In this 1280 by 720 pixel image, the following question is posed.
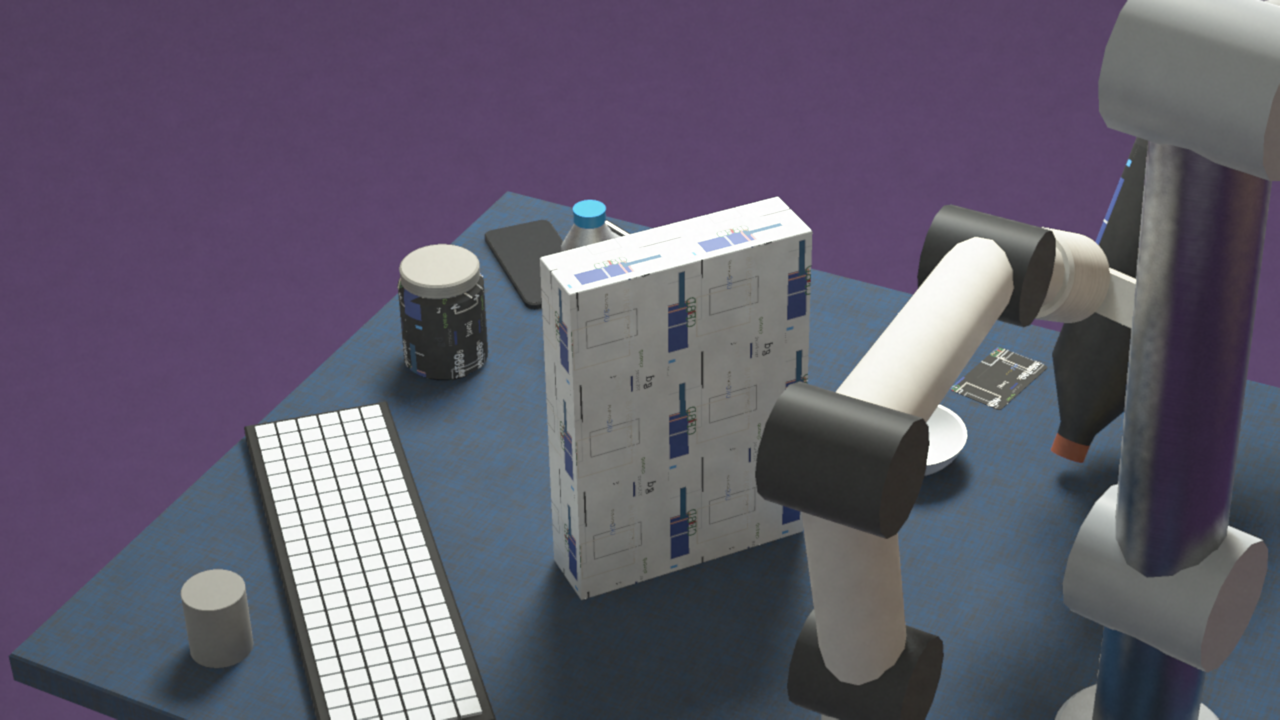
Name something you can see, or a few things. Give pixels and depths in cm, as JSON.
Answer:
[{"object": "jar", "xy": [442, 312], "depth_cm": 212.3}, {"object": "cylinder", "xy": [217, 618], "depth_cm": 182.7}]

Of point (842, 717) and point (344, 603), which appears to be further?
point (344, 603)

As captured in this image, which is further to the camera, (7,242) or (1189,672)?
(7,242)

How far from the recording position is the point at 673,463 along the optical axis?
1880 mm

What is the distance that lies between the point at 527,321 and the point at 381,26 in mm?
2461

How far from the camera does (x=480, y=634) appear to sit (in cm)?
188.4

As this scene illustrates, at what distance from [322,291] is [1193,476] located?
2.458 meters

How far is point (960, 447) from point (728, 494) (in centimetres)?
23.0

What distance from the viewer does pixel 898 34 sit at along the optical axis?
453.8 cm

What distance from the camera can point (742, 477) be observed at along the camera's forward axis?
1.920 meters

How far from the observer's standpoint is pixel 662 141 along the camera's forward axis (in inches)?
165.78

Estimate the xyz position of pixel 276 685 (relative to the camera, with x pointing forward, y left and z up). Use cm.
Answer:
(183.8, 28.4, -25.4)

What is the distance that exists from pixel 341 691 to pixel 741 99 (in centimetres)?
266.5

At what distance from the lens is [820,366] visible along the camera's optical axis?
2183 mm

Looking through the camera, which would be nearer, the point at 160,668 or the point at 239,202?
the point at 160,668

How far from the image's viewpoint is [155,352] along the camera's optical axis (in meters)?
3.688

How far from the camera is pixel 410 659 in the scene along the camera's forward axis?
6.035 feet

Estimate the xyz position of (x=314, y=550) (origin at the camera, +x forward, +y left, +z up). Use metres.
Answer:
(1.947, 0.269, -0.158)
